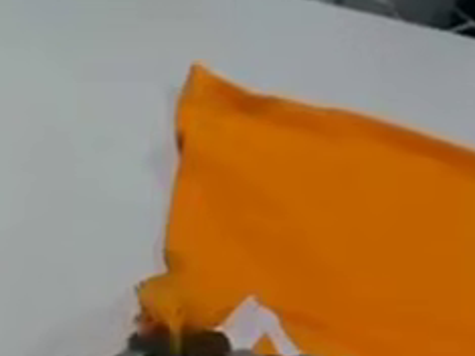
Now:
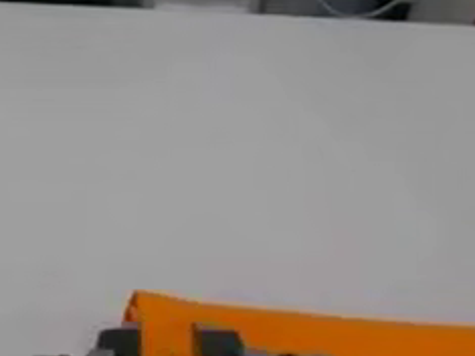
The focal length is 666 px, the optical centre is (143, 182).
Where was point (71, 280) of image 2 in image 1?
[140, 183]
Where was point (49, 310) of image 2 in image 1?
[120, 201]
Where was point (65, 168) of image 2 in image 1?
[144, 100]
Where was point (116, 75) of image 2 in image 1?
[196, 34]
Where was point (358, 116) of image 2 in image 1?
[403, 107]
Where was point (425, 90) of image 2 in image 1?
[469, 98]
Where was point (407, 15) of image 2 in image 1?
out of view
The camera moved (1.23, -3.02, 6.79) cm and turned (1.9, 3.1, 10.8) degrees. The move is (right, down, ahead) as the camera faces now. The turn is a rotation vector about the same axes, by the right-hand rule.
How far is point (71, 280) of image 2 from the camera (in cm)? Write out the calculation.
Match in image 1: (140, 183)
Lens distortion: small
Corrected for the turn = (140, 183) rotated by (-1.9, -3.1, -10.8) degrees = (106, 209)
Shift in y = 209 − 280 = -71 px
Pixels from centre = 209 − 182 = 27 px
Depth = (focal length × move down − pixels from centre × move ahead) ÷ shift = (666 × (-3.02) − 27 × 6.79) ÷ (-71) = (-2011.32 − 183.33) ÷ (-71) = -2194.65 ÷ (-71) = 30.9 cm
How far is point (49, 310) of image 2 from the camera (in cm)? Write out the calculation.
Match in image 1: (120, 201)
Lens distortion: small
Corrected for the turn = (120, 201) rotated by (-1.9, -3.1, -10.8) degrees = (90, 230)
Shift in y = 230 − 310 = -80 px
Pixels from centre = 230 − 182 = 48 px
Depth = (focal length × move down − pixels from centre × move ahead) ÷ shift = (666 × (-3.02) − 48 × 6.79) ÷ (-80) = (-2011.32 − 325.92) ÷ (-80) = -2337.24 ÷ (-80) = 29.2 cm
